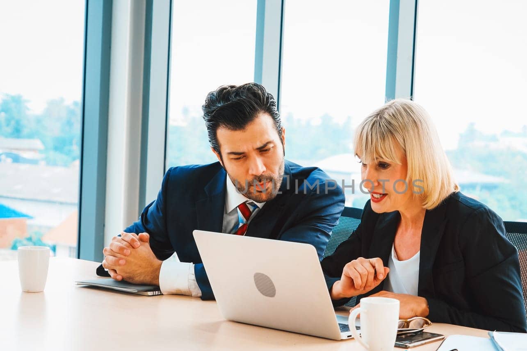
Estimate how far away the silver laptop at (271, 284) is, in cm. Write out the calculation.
Edge pixels: (193, 232), (350, 337)
Physical span across the view ≈ 41.7 cm
Span in the image = √((350 − 193)² + (337 − 232)²) = 189 px
Focal length ≈ 580 px
Depth = focal length × physical span ÷ span in the image = 580 × 41.7 ÷ 189 = 128.0 cm
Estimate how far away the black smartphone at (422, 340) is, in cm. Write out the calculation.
Edge pixels: (395, 342), (444, 336)
Physical span across the view ≈ 10.8 cm
Span in the image = √((444 − 395)² + (342 − 336)²) = 49 px
Depth = focal length × physical span ÷ span in the image = 580 × 10.8 ÷ 49 = 127.8 cm
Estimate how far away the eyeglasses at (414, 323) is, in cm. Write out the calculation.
Edge pixels: (397, 324), (431, 322)
Physical span across the view ≈ 7.9 cm
Span in the image = √((431 − 397)² + (324 − 322)²) = 34 px
Depth = focal length × physical span ÷ span in the image = 580 × 7.9 ÷ 34 = 134.8 cm
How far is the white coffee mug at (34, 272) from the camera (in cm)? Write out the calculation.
Edge pixels: (34, 246), (34, 292)
Physical span across the view ≈ 12.8 cm
Span in the image = 292 − 246 = 46 px
Depth = focal length × physical span ÷ span in the image = 580 × 12.8 ÷ 46 = 161.4 cm
